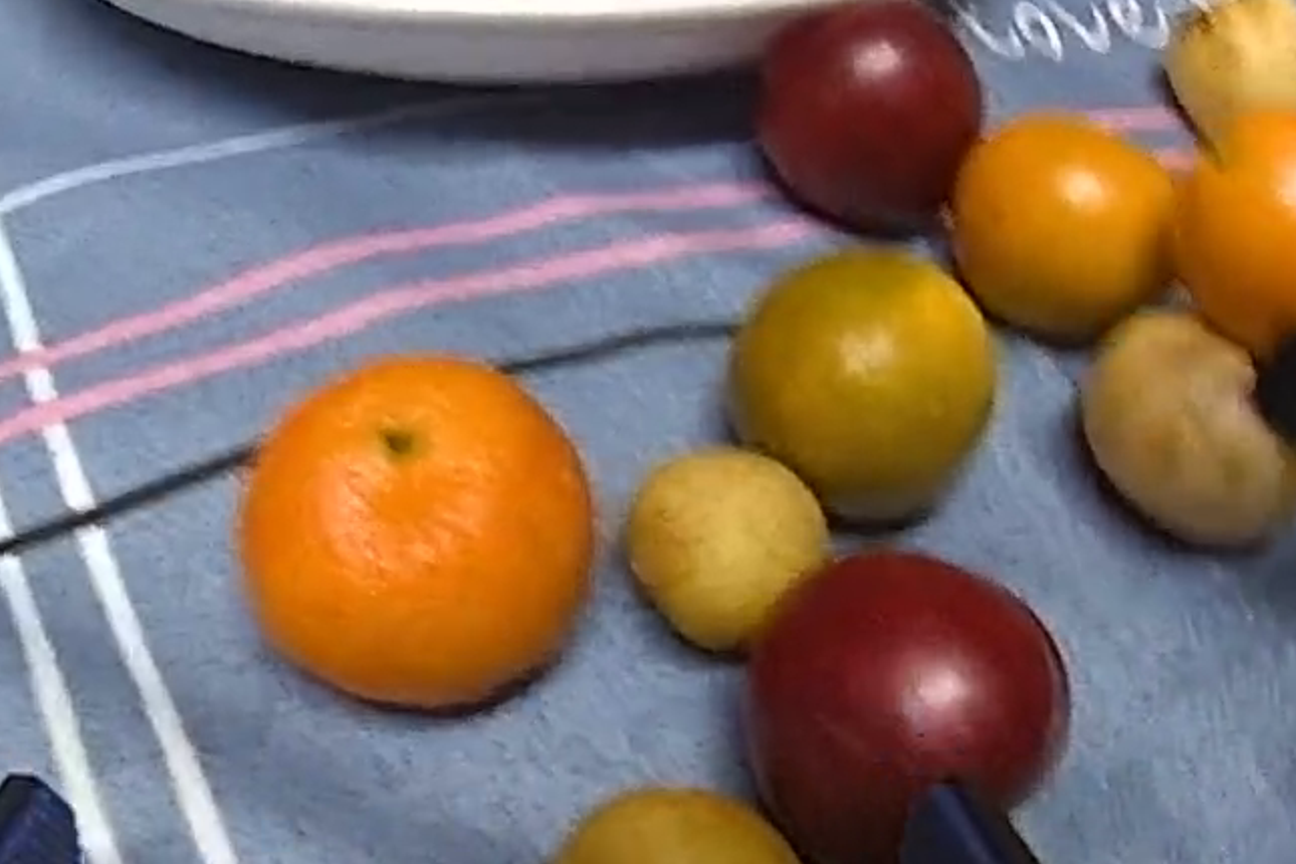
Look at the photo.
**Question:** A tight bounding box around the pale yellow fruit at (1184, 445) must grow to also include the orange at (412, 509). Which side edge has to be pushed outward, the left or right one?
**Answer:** left

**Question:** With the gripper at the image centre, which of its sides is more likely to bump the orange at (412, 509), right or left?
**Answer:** left

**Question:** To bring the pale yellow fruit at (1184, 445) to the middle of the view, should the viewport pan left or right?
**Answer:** right

